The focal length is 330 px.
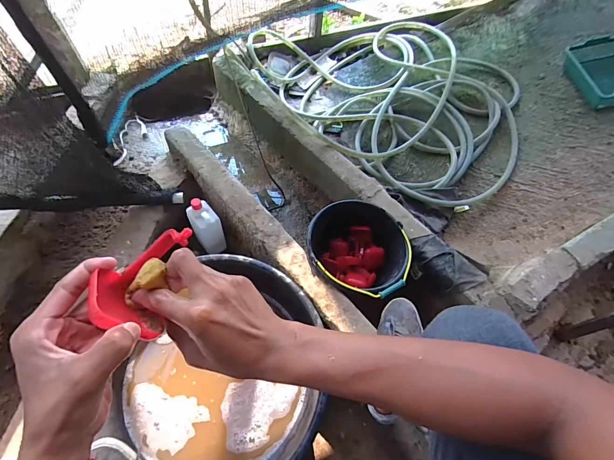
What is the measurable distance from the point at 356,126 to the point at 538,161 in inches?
26.76

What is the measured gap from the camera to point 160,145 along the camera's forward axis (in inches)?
53.48

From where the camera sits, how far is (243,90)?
1.221m

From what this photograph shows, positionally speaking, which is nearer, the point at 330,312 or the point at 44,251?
the point at 330,312

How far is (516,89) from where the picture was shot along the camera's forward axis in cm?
131.3

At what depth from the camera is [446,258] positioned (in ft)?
2.962

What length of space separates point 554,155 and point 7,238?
1806 millimetres

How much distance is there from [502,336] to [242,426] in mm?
693

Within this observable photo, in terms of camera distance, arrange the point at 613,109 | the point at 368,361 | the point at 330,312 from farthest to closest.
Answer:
the point at 613,109 > the point at 330,312 > the point at 368,361

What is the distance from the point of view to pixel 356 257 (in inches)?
38.48

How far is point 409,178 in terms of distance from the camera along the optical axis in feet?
4.063

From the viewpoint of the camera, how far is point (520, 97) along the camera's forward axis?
51.15 inches

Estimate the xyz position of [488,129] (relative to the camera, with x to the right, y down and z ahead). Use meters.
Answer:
(0.689, -0.381, 1.249)

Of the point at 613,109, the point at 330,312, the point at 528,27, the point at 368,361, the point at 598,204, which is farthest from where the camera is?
the point at 528,27

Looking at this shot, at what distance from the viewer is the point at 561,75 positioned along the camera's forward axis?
1304mm

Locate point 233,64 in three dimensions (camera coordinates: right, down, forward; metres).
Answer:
(-0.285, -0.642, 1.271)

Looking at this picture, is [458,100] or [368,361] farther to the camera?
[458,100]

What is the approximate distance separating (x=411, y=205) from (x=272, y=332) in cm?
94.3

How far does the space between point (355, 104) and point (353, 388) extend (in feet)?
4.424

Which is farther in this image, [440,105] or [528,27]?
[528,27]

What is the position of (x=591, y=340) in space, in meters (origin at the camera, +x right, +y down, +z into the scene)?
(0.879, 0.341, 1.015)

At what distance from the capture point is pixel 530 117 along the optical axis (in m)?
1.261

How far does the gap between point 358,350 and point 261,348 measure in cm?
8.5
